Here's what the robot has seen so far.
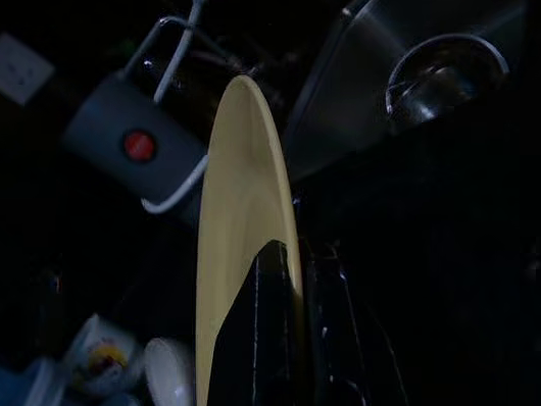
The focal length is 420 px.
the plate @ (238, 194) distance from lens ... 23 centimeters
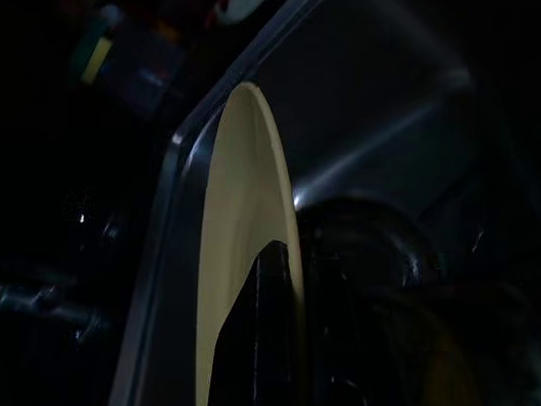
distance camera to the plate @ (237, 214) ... 23 centimeters
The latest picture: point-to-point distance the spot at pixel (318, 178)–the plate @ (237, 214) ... 34 centimeters
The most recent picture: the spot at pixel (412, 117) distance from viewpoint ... 47 centimeters
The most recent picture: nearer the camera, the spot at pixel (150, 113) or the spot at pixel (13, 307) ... The spot at pixel (13, 307)
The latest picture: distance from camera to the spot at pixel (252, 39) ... 47 centimeters
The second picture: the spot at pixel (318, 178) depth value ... 56 centimeters
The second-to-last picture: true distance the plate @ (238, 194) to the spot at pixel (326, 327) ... 16 centimeters
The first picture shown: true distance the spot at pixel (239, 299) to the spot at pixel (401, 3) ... 82 centimeters
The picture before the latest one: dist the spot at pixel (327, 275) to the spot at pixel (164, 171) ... 49 centimeters
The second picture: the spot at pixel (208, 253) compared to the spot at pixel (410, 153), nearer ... The spot at pixel (208, 253)
